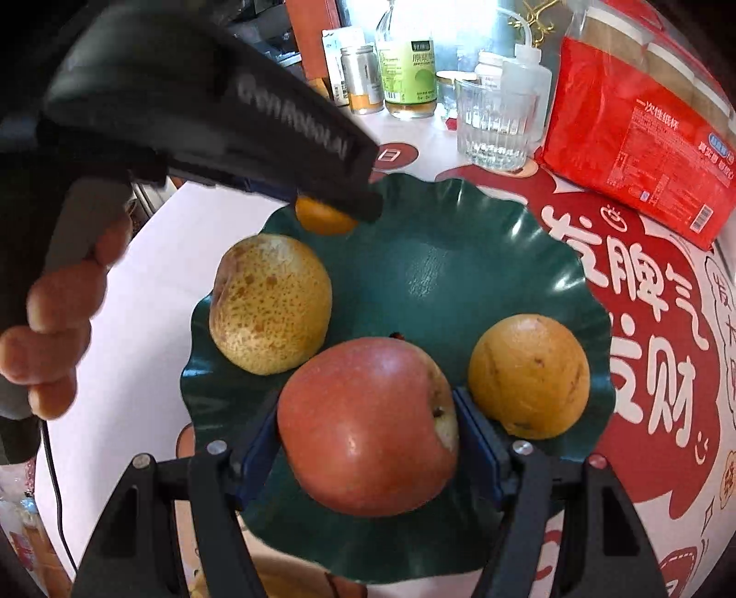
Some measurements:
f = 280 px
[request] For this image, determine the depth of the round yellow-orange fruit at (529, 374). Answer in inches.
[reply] Approx. 3 in.
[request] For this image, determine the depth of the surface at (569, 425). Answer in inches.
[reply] Approx. 3 in.
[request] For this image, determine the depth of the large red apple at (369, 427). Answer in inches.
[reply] Approx. 3 in.
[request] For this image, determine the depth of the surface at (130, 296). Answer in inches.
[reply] Approx. 9 in.
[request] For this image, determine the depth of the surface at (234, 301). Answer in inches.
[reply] Approx. 4 in.
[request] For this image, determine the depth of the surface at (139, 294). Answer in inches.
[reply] Approx. 9 in.
